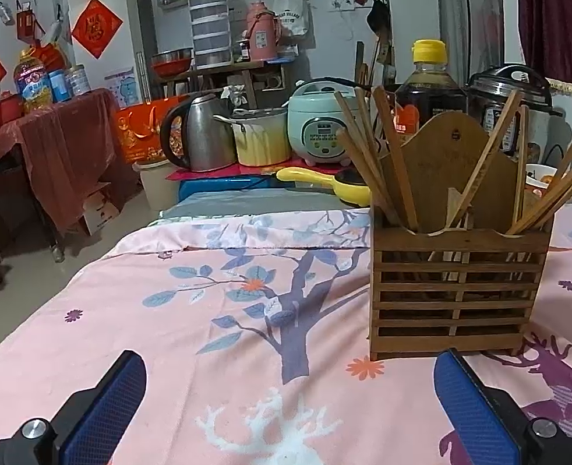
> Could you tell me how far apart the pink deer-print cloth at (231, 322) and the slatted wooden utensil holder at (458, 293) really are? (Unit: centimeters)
21.1 centimetres
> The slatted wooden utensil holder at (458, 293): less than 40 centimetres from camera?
yes
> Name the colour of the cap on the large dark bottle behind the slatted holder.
Yellow
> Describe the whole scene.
A table covered with a pink cloth printed with a tree and flowers holds a brown slatted holder full of long sticks. Behind it are a kettle, pots, a rice cooker and a dark bottle, with shelves and red decorations further back. Two dark gripper fingers show at the bottom corners.
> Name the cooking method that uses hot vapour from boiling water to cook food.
Steaming
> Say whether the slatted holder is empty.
No, it holds sticks
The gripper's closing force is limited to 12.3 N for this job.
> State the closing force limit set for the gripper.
12.3 N
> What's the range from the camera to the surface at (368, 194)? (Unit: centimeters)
62.2 centimetres
